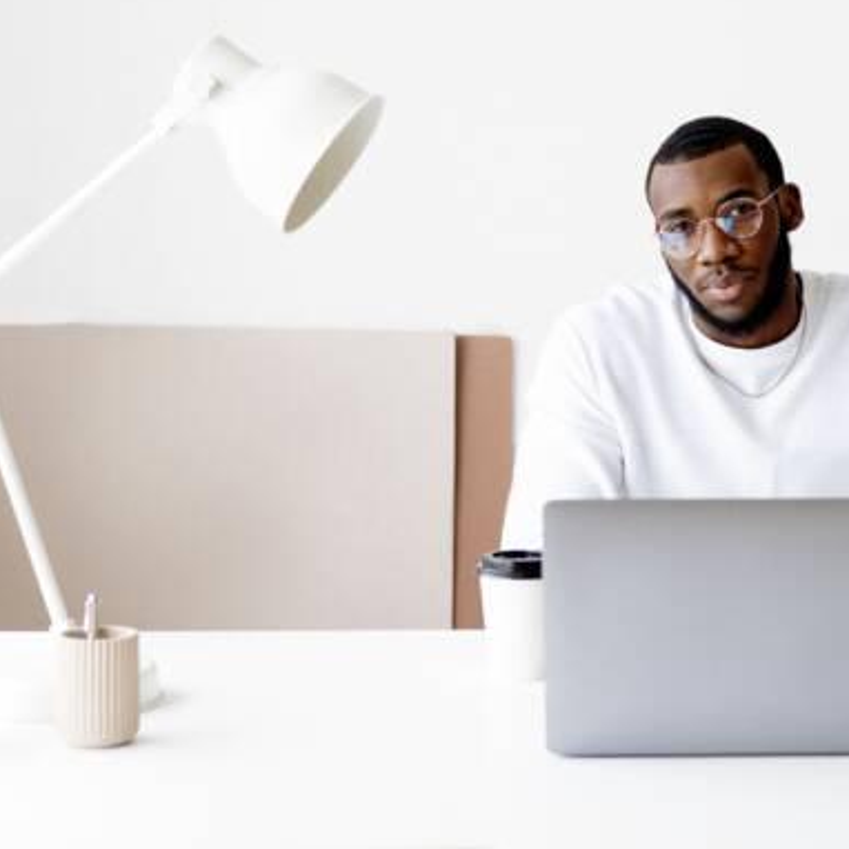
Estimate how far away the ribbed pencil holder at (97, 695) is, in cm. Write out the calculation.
Edge pixels: (102, 627), (101, 749)
Actual size ≈ 10.2 cm
Size in pixels = √((102 − 101)² + (749 − 627)²) = 122 px
Focal length ≈ 1970 px
Depth = focal length × actual size ÷ size in pixels = 1970 × 10.2 ÷ 122 = 164.7 cm
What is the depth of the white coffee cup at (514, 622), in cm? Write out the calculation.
Edge pixels: (514, 549), (514, 677)
Actual size ≈ 12.3 cm
Size in pixels = 677 − 549 = 128 px
Depth = focal length × actual size ÷ size in pixels = 1970 × 12.3 ÷ 128 = 189.3 cm
